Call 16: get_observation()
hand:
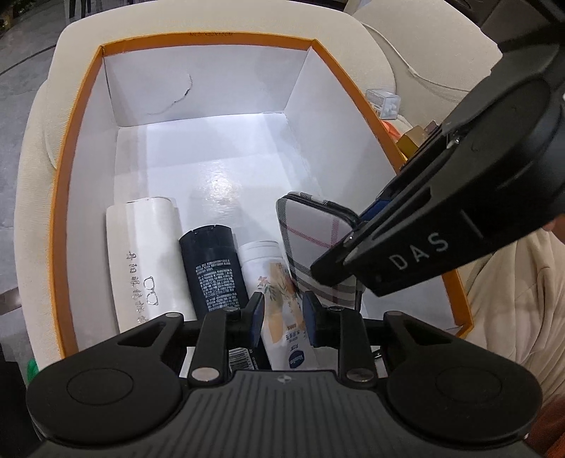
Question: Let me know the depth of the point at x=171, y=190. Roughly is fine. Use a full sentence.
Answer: From the viewpoint of this photo, the point at x=171, y=190 is 9 in away.

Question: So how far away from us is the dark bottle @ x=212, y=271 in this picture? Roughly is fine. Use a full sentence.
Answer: Seen from the camera, the dark bottle @ x=212, y=271 lies at a depth of 7 in.

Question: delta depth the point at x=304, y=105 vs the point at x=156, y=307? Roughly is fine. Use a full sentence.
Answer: The extra depth of the point at x=304, y=105 over the point at x=156, y=307 is 4 in.

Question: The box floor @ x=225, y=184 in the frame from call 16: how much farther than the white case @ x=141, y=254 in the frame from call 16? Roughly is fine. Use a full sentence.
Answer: The additional distance from the camera to the box floor @ x=225, y=184 in the frame from call 16, beyond the white case @ x=141, y=254 in the frame from call 16, is 3 in.

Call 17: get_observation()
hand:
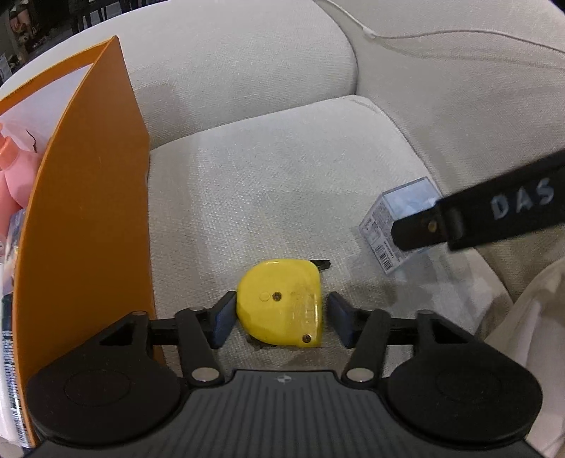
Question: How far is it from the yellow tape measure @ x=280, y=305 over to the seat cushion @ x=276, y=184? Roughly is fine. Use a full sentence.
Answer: The distance from the yellow tape measure @ x=280, y=305 to the seat cushion @ x=276, y=184 is 4 in.

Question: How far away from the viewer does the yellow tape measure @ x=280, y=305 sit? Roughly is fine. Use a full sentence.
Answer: The estimated depth of the yellow tape measure @ x=280, y=305 from the camera is 5 in.

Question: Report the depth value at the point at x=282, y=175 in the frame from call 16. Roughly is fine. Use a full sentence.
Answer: The depth of the point at x=282, y=175 in the frame from call 16 is 11 in.

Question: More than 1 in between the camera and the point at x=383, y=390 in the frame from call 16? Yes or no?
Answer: yes

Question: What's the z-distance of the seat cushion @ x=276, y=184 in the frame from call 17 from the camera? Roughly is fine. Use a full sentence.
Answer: Relative to the camera, the seat cushion @ x=276, y=184 in the frame from call 17 sits at a depth of 8 in.

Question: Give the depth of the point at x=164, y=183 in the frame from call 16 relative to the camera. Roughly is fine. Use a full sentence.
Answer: Looking through the camera, the point at x=164, y=183 in the frame from call 16 is about 9 in away.

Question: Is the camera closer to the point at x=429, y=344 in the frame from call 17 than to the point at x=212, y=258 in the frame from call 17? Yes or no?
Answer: yes

